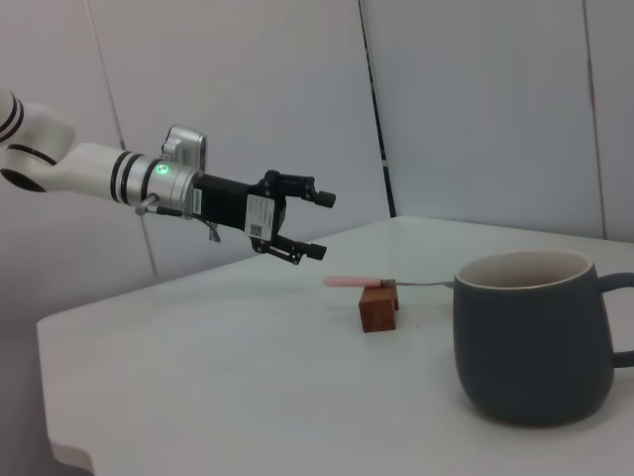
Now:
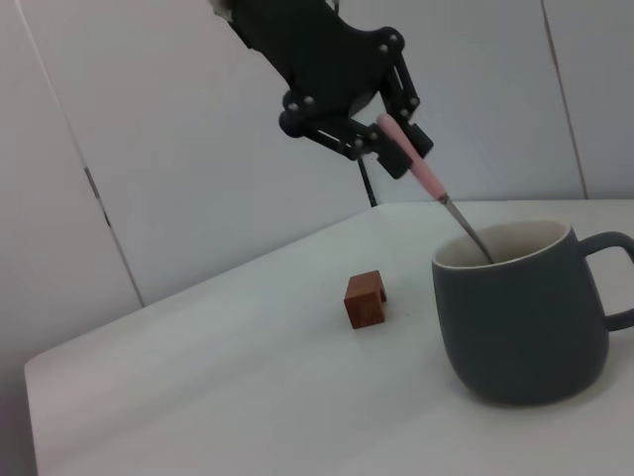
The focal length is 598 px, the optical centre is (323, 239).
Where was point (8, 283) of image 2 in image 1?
[32, 241]
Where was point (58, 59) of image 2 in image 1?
[111, 33]
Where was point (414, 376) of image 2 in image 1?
[420, 384]
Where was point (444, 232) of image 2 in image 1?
[462, 251]
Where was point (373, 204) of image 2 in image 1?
[393, 215]
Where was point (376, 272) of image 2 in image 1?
[393, 281]
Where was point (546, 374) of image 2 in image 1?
[550, 399]
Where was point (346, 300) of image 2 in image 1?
[360, 304]
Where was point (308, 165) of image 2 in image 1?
[335, 167]
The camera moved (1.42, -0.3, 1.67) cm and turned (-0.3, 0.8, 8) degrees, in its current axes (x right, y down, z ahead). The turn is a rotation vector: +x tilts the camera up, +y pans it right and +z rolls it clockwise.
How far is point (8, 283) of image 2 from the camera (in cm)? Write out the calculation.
Same point in image 1: (32, 241)
Lens distortion: small
Without the rotation = (32, 241) rotated by (0.3, -0.8, -8) degrees = (25, 279)
Shift in x = 25 - 8 = 17 px
Pixels from centre = 25 - 323 = -298 px
Depth = (focal length * move right - pixels from centre * move ahead) / shift = (598 * 1.42 - (-298) * 1.67) / 17 = (849.16 - (-497.66)) / 17 = 1346.82 / 17 = 79.2 cm
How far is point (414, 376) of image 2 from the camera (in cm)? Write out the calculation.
Same point in image 1: (420, 384)
Lens distortion: small
Without the rotation = (420, 384) rotated by (0.3, -0.8, -8) degrees = (430, 366)
Shift in x = 430 - 414 = 16 px
Pixels from centre = 430 - 323 = 107 px
Depth = (focal length * move right - pixels from centre * move ahead) / shift = (598 * 1.42 - 107 * 1.67) / 16 = (849.16 - 178.69) / 16 = 670.47 / 16 = 41.9 cm
